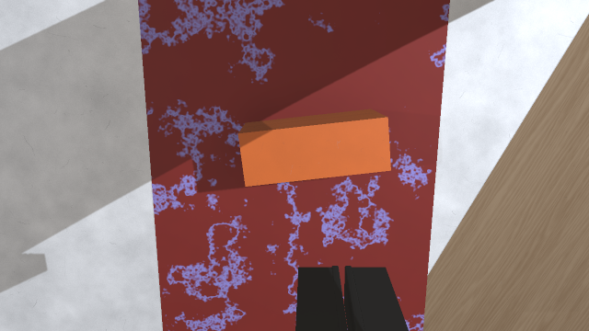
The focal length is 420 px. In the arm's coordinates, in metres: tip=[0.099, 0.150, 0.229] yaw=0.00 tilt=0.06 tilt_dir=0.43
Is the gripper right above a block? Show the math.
Block: at (315, 147)
Spot straight below the gripper: (305, 149)
Error right in the image ≈ 0.008 m
Error up in the image ≈ 0.002 m
Image right, in the arm's axes = (cos(yaw), sin(yaw)) = (cos(0.00), sin(0.00)) = (1.000, 0.000)
Image up, in the arm's axes = (-sin(yaw), cos(yaw)) = (0.000, 1.000)
Move = error right × image right + error up × image up = 0.008 × (1.000, 0.000) + 0.002 × (0.000, 1.000) = (0.008, 0.002) m
Goal = tip + move = (0.099, 0.150) + (0.008, 0.002) = (0.107, 0.152) m
Distance to move = √(0.008² + 0.002²) = 0.008 m
Lined up (within 0.02 m)? 0.008 < 0.02, so yes
